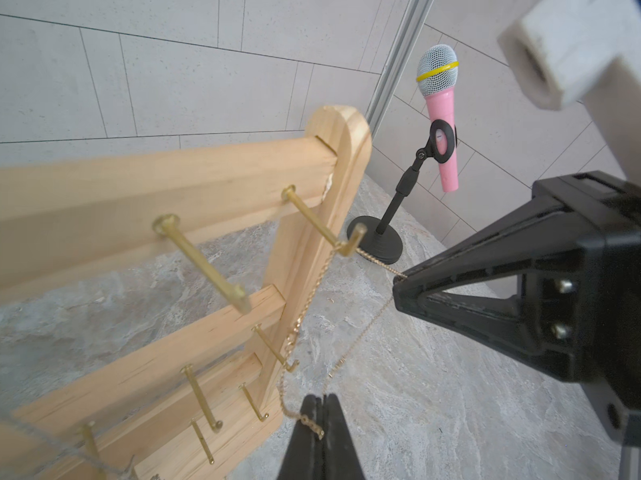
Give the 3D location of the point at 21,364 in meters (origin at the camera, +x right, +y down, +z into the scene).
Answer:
(-0.269, 0.104, 0.240)

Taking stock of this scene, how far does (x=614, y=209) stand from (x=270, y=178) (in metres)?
0.130

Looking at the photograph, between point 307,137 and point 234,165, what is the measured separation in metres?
0.036

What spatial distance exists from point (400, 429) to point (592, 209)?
0.297m

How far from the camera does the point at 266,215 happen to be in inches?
3.74

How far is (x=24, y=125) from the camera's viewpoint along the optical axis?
1.106 feet

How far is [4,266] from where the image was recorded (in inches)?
2.09

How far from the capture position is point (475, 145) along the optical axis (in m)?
0.540

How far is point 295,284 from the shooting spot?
0.498ft

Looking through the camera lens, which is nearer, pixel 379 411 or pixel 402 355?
pixel 379 411

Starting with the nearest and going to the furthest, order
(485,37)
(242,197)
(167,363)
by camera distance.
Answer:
(242,197) → (167,363) → (485,37)

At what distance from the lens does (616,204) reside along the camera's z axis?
102 mm

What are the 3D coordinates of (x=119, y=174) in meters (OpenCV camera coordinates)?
(-0.046, -0.014, 0.062)

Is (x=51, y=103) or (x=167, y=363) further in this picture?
(x=51, y=103)

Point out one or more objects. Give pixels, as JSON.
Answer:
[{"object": "thin gold necklace", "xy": [305, 311]}]

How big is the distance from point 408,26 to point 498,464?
702mm

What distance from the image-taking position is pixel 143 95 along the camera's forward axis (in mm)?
387

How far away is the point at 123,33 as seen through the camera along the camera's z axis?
33.8 centimetres
